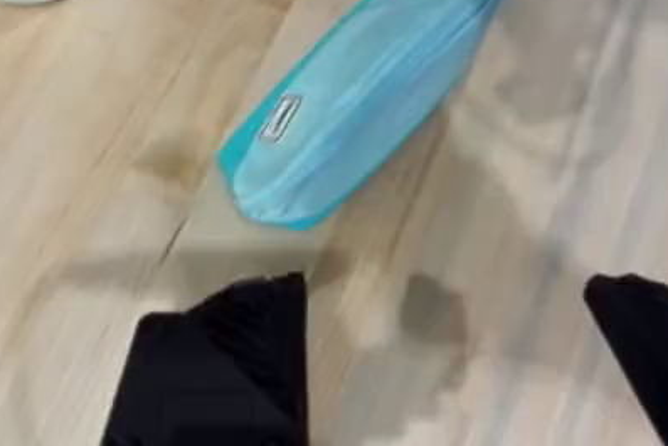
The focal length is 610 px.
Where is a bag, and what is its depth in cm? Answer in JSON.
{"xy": [384, 68], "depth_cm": 33.0}
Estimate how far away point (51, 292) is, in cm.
37.8
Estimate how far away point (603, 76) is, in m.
0.464
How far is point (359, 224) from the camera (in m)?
0.414
